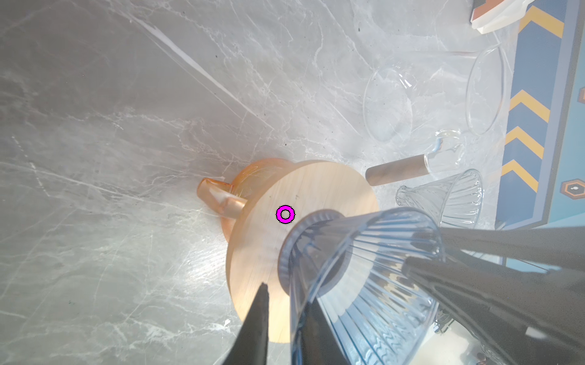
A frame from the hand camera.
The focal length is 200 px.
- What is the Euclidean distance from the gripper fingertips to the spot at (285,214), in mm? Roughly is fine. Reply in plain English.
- From the fingertips, the distance to the spot at (285,214) comes to 41 millimetres.
